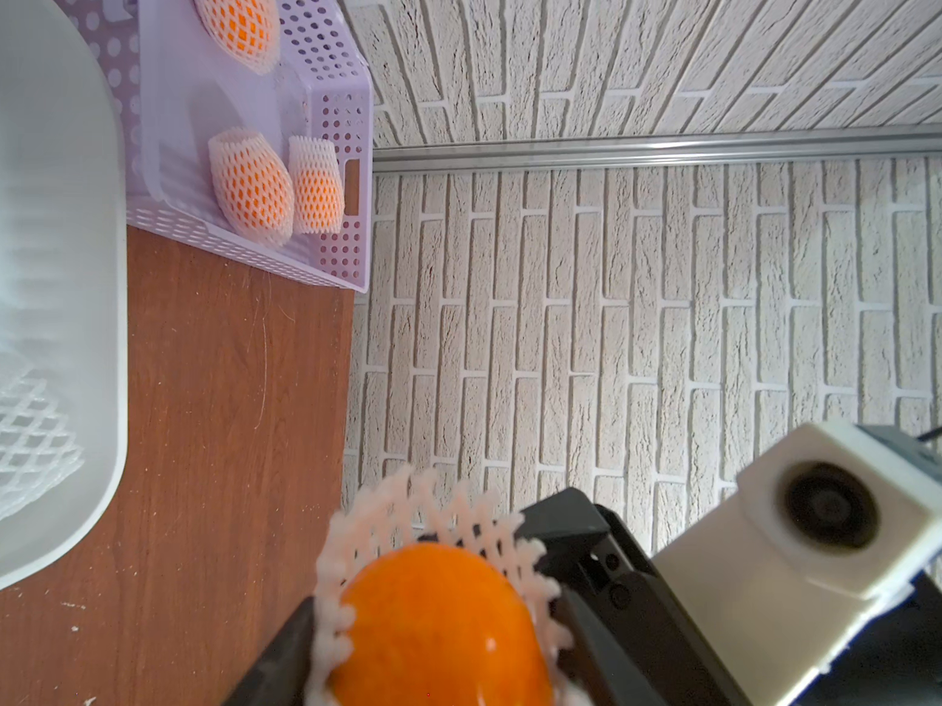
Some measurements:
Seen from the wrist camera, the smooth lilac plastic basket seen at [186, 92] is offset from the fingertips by 20.7 cm left.
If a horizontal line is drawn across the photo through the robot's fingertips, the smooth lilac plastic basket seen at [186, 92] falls above it.
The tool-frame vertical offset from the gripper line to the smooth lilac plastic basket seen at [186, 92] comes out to 13.1 cm up.
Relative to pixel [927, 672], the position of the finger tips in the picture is higher.
